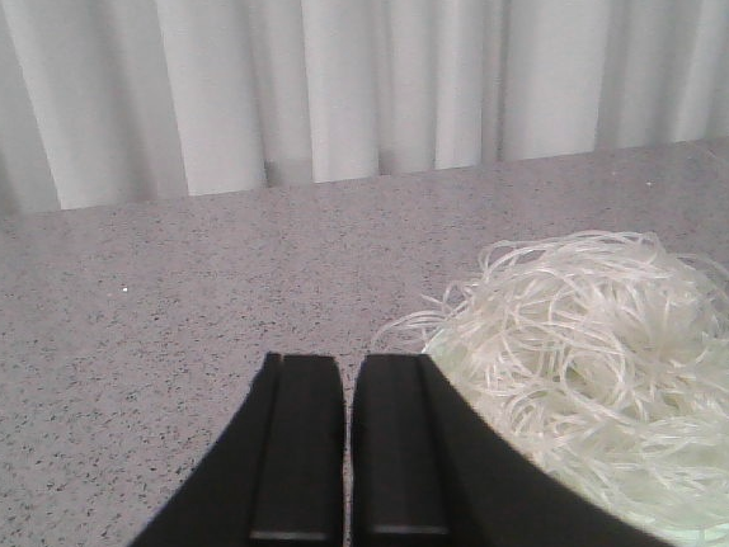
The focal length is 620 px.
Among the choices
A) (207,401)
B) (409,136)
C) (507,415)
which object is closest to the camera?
(507,415)

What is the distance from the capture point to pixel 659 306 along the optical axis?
0.944ft

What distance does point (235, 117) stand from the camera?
61.7 centimetres

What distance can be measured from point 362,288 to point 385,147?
26.5cm

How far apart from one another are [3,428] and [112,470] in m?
0.08

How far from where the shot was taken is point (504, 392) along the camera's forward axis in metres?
0.30

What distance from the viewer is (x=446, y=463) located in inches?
3.22

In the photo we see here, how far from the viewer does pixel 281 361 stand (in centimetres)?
11.0

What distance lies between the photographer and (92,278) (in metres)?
0.50

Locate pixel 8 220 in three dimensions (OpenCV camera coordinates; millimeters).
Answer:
(-353, -53, 614)

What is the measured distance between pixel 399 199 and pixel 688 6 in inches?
13.80

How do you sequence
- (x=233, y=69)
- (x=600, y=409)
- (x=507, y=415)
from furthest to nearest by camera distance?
(x=233, y=69) → (x=507, y=415) → (x=600, y=409)

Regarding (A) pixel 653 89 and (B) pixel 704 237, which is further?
(A) pixel 653 89

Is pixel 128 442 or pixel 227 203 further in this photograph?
pixel 227 203

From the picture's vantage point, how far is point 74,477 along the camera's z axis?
12.80 inches

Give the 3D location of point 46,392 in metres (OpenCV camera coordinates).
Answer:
(-0.196, 0.073, 0.385)

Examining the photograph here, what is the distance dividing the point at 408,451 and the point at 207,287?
0.41 metres

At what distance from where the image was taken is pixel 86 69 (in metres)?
0.59

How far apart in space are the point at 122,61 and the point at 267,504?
0.63 meters

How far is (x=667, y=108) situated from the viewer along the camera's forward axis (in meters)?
0.68

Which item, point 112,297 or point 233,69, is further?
point 233,69

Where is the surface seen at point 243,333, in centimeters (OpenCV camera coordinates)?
(-8.3, 4.1, 42.5)

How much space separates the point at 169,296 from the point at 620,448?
331 mm
